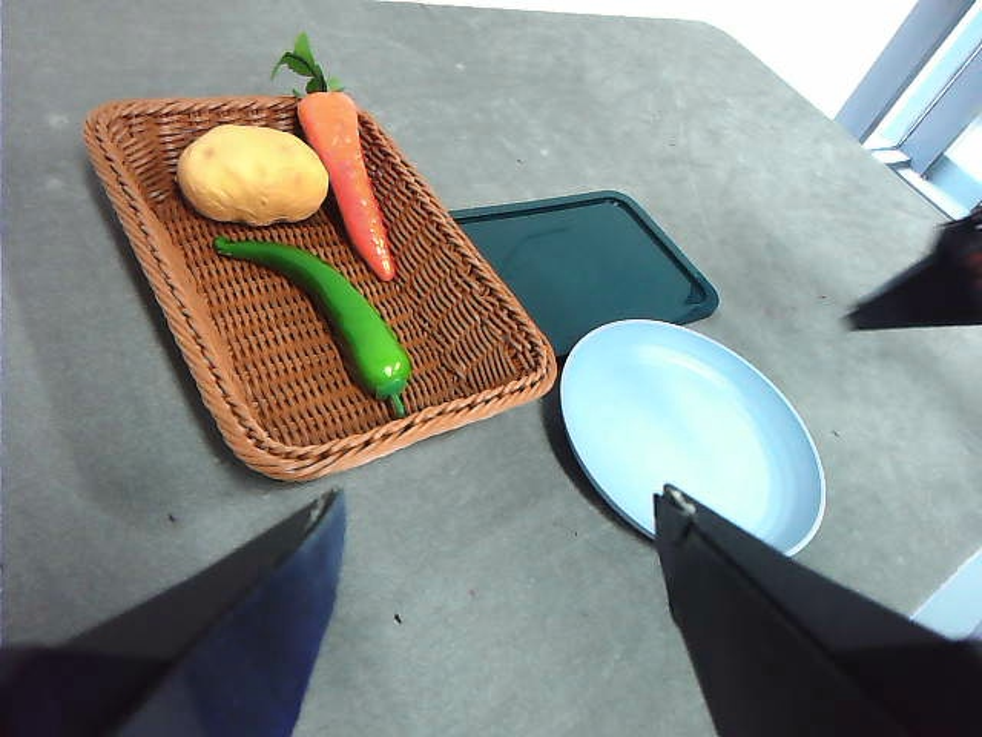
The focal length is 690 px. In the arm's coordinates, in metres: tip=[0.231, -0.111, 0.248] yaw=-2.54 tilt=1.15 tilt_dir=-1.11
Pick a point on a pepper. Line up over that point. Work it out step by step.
Pepper: pixel (324, 298)
Going straight down, the gripper lands: below the picture
Gap right in the picture ≈ -0.058 m
Gap up in the picture ≈ 0.256 m
Picture right, in the arm's axes = (cos(yaw), sin(yaw)) = (cos(-2.54), sin(-2.54)) = (-0.824, -0.566)
Picture up, in the arm's axes = (-sin(yaw), cos(yaw)) = (0.566, -0.824)
Move = gap right × picture right + gap up × picture up = -0.058 × (-0.824, -0.566) + 0.256 × (0.566, -0.824) = (0.193, -0.178) m
Goal = tip + move = (0.231, -0.111) + (0.193, -0.178) = (0.424, -0.289) m
Distance to move = √(0.193² + (-0.178)²) = 0.263 m
Lined up before the move (within 0.02 m)? 0.263 ≥ 0.02, so no
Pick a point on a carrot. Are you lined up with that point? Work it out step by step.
Carrot: pixel (353, 174)
Going straight down, the gripper lands: below the picture
Gap right in the picture ≈ -0.059 m
Gap up in the picture ≈ 0.358 m
Picture right, in the arm's axes = (cos(yaw), sin(yaw)) = (cos(-2.54), sin(-2.54)) = (-0.824, -0.566)
Picture up, in the arm's axes = (-sin(yaw), cos(yaw)) = (0.566, -0.824)
Move = gap right × picture right + gap up × picture up = -0.059 × (-0.824, -0.566) + 0.358 × (0.566, -0.824) = (0.251, -0.262) m
Goal = tip + move = (0.231, -0.111) + (0.251, -0.262) = (0.482, -0.373) m
Distance to move = √(0.251² + (-0.262)²) = 0.363 m
Lined up (within 0.02 m)? 0.363 ≥ 0.02, so no
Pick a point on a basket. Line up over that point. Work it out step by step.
Basket: pixel (229, 429)
Going straight down, the gripper lands: below the picture
Gap right in the picture ≈ -0.082 m
Gap up in the picture ≈ 0.134 m
Picture right, in the arm's axes = (cos(yaw), sin(yaw)) = (cos(-2.54), sin(-2.54)) = (-0.824, -0.566)
Picture up, in the arm's axes = (-sin(yaw), cos(yaw)) = (0.566, -0.824)
Move = gap right × picture right + gap up × picture up = -0.082 × (-0.824, -0.566) + 0.134 × (0.566, -0.824) = (0.143, -0.064) m
Goal = tip + move = (0.231, -0.111) + (0.143, -0.064) = (0.374, -0.175) m
Distance to move = √(0.143² + (-0.064)²) = 0.157 m
Lined up before the move (within 0.02 m)? 0.157 ≥ 0.02, so no
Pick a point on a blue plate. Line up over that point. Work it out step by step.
Blue plate: pixel (774, 444)
Going straight down, the gripper lands: below the picture
Gap right in the picture ≈ 0.281 m
Gap up in the picture ≈ 0.251 m
Picture right, in the arm's axes = (cos(yaw), sin(yaw)) = (cos(-2.54), sin(-2.54)) = (-0.824, -0.566)
Picture up, in the arm's axes = (-sin(yaw), cos(yaw)) = (0.566, -0.824)
Move = gap right × picture right + gap up × picture up = 0.281 × (-0.824, -0.566) + 0.251 × (0.566, -0.824) = (-0.089, -0.366) m
Goal = tip + move = (0.231, -0.111) + (-0.089, -0.366) = (0.142, -0.477) m
Distance to move = √((-0.089)² + (-0.366)²) = 0.377 m
Lined up before the move (within 0.02 m)? 0.377 ≥ 0.02, so no
